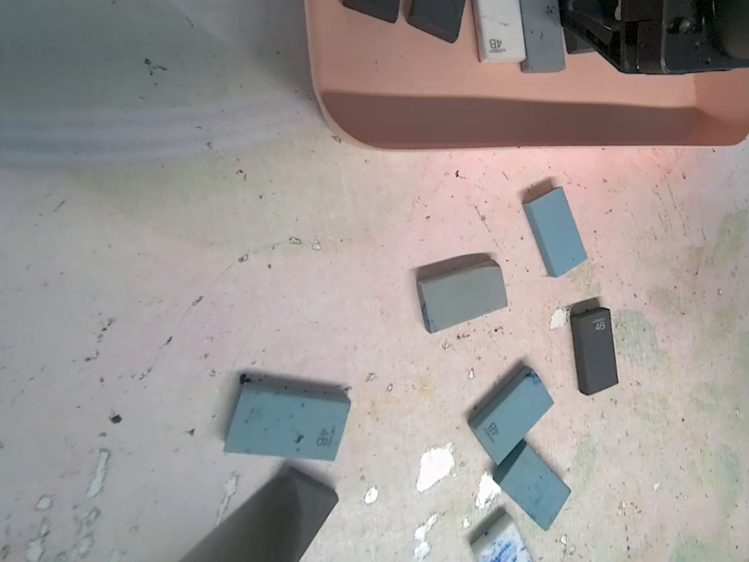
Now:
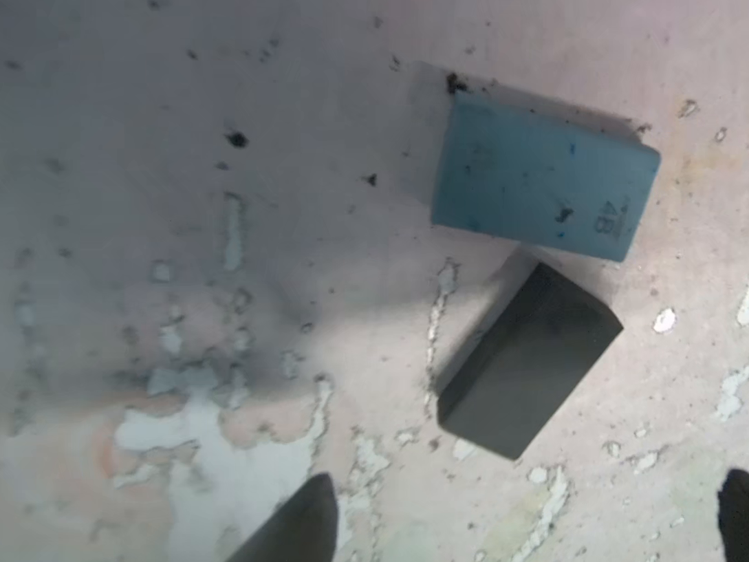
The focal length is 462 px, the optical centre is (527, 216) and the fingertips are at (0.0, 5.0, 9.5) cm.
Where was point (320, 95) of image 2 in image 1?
[169, 392]
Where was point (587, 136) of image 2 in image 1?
[310, 397]
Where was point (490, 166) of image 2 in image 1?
[258, 418]
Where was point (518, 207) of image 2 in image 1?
[273, 437]
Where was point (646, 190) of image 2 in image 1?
[344, 420]
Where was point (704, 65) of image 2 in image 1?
[376, 357]
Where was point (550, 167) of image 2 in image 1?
[291, 415]
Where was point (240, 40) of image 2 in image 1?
[131, 370]
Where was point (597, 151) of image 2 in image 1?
[316, 404]
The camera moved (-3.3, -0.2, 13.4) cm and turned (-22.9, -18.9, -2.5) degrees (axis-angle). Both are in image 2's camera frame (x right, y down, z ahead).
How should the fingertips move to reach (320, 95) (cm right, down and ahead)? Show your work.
Match in image 1: (169, 392)
Lens distortion: small, but non-square pixels can throw off triangulation
Estimated depth: about 8.5 cm
Right of the camera = (x - centre x) * depth / focal length = (320 - 527) * 8.5 / 462 = -3.8 cm
Down from the camera = (y - centre y) * depth / focal length = (95 - 216) * 8.5 / 462 = -2.2 cm
From the fingertips = (right, down, depth) - fingertips = (-3.8, -2.2, 8.5) - (0.0, 5.0, 9.5) = (-3.8, -7.2, -1.0) cm
Would the fingertips close on that exact spot? no
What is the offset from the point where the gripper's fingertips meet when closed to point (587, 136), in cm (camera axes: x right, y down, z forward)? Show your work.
Match in image 1: (310, 397)
Lens distortion: small
With the camera's turn undone = (310, 397) rotated by (22.9, 18.9, 2.5) degrees = (483, 191)
Disparity in x = 483 - 587 = -104 px
Pixels from centre = 483 - 527 = -44 px
Depth = (focal length * move right - pixels from centre * move ahead) / disparity = (462 * (-3.3) - (-44) * 13.4) / (-104) = (-1524.6 - (-589.6)) / (-104) = -935 / (-104) = 9.0 cm
Right of the camera: about 1.2 cm
Down from the camera: about -1.4 cm
From the fingertips = (right, down, depth) - fingertips = (1.2, -1.4, 9.0) - (0.0, 5.0, 9.5) = (1.2, -6.4, -0.5) cm
Would the fingertips close on that exact spot? no
